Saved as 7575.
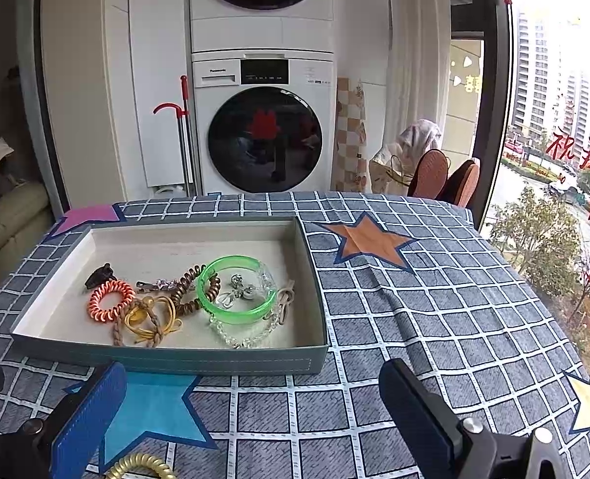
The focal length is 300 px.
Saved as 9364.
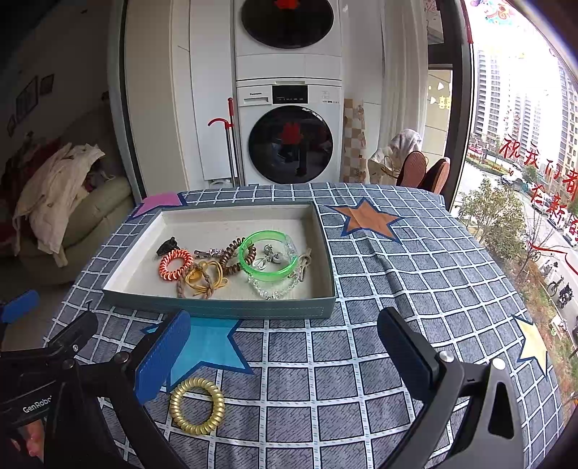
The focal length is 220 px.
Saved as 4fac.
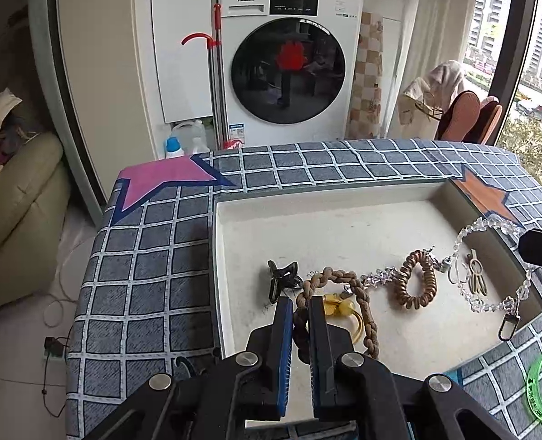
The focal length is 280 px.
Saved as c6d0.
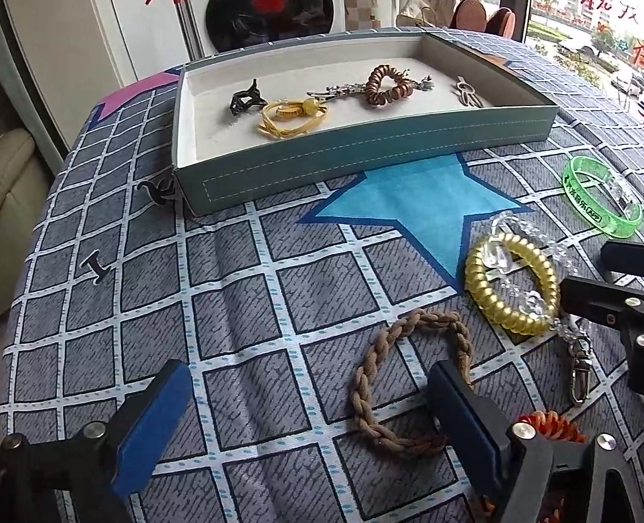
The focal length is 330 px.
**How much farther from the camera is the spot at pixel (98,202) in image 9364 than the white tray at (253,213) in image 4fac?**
442 mm.

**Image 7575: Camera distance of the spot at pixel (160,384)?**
Around 197 mm.

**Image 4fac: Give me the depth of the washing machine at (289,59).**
Around 1025 mm.

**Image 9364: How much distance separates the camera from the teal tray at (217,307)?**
Around 213 mm.

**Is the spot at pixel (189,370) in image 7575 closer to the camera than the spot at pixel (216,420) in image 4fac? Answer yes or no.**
No.

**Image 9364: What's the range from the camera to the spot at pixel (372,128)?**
Around 1245 mm.

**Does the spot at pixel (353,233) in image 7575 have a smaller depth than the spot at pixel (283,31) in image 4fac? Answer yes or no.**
Yes.

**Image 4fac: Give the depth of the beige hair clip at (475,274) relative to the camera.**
Around 228 mm.

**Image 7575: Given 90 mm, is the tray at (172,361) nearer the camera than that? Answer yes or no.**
No.

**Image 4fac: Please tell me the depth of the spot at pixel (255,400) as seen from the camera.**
Around 64 mm.

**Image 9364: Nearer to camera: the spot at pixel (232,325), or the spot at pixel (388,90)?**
The spot at pixel (232,325).

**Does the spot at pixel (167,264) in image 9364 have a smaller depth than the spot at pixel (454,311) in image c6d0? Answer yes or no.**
No.

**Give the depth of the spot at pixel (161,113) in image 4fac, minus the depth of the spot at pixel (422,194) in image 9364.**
604 mm.

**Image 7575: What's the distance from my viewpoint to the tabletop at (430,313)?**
Around 292 mm.

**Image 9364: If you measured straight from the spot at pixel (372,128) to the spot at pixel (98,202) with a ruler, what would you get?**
Around 1628 mm.

